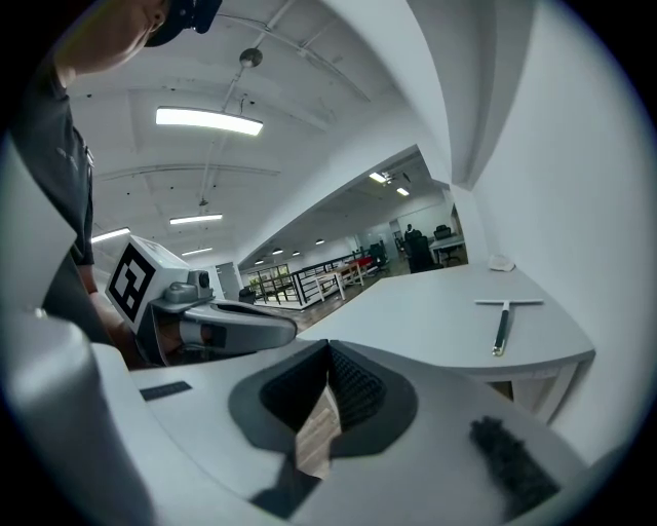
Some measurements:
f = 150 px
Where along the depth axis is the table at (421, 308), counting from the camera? 611 millimeters.
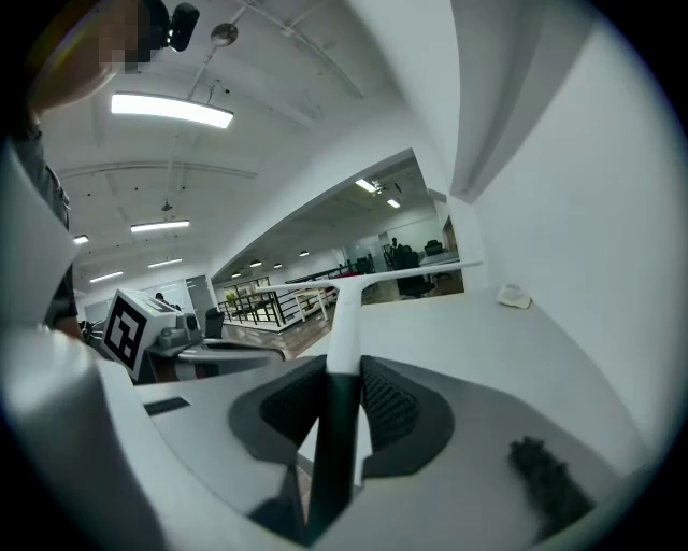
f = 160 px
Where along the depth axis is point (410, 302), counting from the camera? 1022 millimeters.
